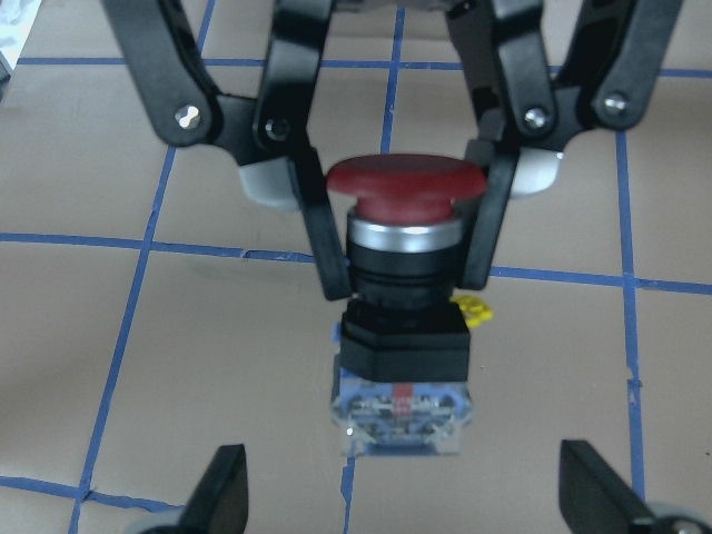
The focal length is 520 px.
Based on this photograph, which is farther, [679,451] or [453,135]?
[453,135]

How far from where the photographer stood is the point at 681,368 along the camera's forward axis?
1.462 ft

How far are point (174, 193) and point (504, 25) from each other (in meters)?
0.475

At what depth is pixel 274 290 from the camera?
0.508m

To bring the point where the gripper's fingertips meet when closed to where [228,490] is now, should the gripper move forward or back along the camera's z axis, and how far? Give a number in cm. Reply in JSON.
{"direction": "back", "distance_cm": 3.5}

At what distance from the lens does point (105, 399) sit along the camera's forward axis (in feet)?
1.608

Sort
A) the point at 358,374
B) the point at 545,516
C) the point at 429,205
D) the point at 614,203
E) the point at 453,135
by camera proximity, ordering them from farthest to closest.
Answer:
the point at 453,135 > the point at 614,203 > the point at 545,516 > the point at 358,374 > the point at 429,205

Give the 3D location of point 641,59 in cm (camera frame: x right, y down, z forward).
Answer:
(8.3, -6.1, 15.1)

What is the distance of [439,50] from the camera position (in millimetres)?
583

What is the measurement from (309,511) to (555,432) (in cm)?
21.9

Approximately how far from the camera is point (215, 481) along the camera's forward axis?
0.404 ft

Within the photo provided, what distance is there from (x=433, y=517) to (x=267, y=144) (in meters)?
0.375

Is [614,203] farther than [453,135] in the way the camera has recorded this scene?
No

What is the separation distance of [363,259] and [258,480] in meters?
0.336

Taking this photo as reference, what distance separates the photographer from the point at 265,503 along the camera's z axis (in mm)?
444

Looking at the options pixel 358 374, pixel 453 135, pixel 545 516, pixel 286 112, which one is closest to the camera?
pixel 286 112

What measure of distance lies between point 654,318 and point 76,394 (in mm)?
543

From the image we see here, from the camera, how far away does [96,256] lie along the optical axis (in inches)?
21.36

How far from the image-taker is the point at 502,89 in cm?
15.9

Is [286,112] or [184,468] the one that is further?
[184,468]

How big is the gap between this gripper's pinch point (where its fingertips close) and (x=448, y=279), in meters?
0.065

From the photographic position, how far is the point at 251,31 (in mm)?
622

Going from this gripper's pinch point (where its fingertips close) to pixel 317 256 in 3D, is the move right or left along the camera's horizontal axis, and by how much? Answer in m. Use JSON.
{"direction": "left", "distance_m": 0.027}

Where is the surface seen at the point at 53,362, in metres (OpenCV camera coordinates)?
(-0.301, 0.092, 0.508)

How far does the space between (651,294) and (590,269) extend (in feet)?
0.185

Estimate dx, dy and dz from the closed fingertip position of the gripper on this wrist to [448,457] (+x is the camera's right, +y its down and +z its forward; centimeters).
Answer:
(6.4, 10.4, 28.0)

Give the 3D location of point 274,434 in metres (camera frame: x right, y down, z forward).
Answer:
(-0.076, 0.148, 0.462)
